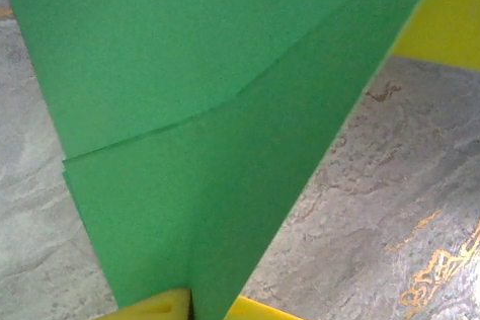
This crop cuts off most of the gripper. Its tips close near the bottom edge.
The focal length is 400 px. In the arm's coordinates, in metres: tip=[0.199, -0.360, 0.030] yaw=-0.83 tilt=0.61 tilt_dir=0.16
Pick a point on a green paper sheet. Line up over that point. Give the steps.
Green paper sheet: pixel (207, 51)
Where the gripper would land: (174, 293)
Error right in the image ≈ 0.007 m
Error up in the image ≈ 0.064 m
Image right, in the arm's axes = (cos(yaw), sin(yaw)) = (cos(-0.83), sin(-0.83)) = (0.675, -0.738)
Image up, in the arm's axes = (-sin(yaw), cos(yaw)) = (0.738, 0.675)
Move = error right × image right + error up × image up = 0.007 × (0.675, -0.738) + 0.064 × (0.738, 0.675) = (0.052, 0.038) m
New position = tip + move = (0.199, -0.360) + (0.052, 0.038) = (0.251, -0.322) m
Distance to move = √(0.052² + 0.038²) = 0.064 m
Lined up before the move (within 0.02 m)? 0.064 ≥ 0.02, so no
